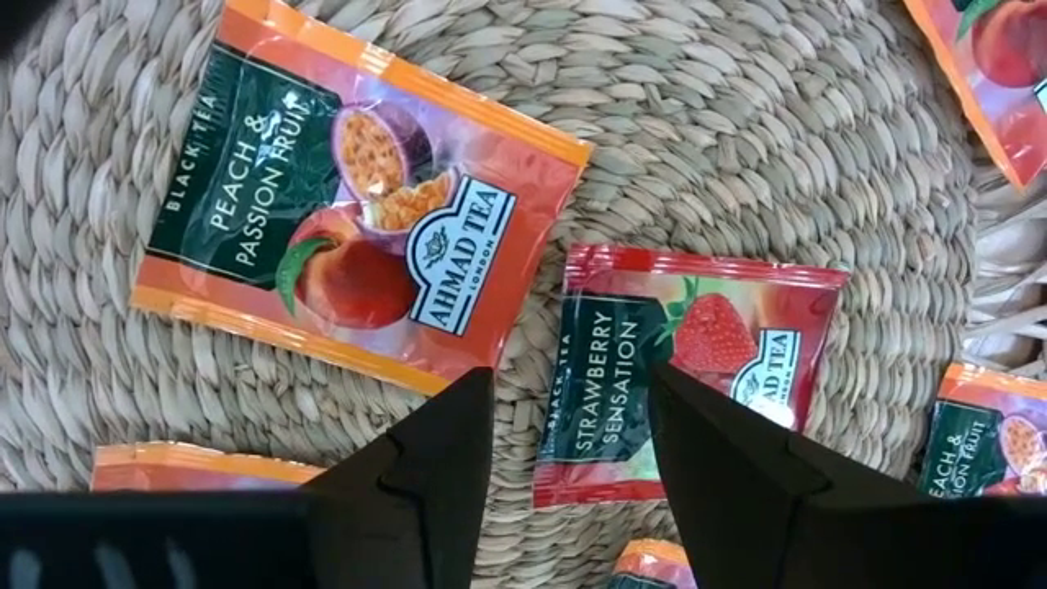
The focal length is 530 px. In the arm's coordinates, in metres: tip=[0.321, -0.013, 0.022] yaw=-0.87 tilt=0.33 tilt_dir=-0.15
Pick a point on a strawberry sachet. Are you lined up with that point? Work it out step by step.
Strawberry sachet: at (615, 377)
Going straight down, the gripper lands at: (555, 373)
Gap right in the image ≈ 0.014 m
Gap up in the image ≈ -0.002 m
Image right, in the arm's axes = (cos(yaw), sin(yaw)) = (cos(-0.87), sin(-0.87)) = (0.645, -0.764)
Image up, in the arm's axes = (-sin(yaw), cos(yaw)) = (0.764, 0.645)
Move = gap right * image right + gap up * image up = 0.014 * (0.645, -0.764) + (-0.002) * (0.764, 0.645) = (0.008, -0.012) m
Target = tip + move = (0.321, -0.013) + (0.008, -0.012) = (0.329, -0.025) m
Length of the move = sqrt(0.008^2 + (-0.012)^2) = 0.014 m
Lined up (within 0.02 m)? 0.014 < 0.02, so yes
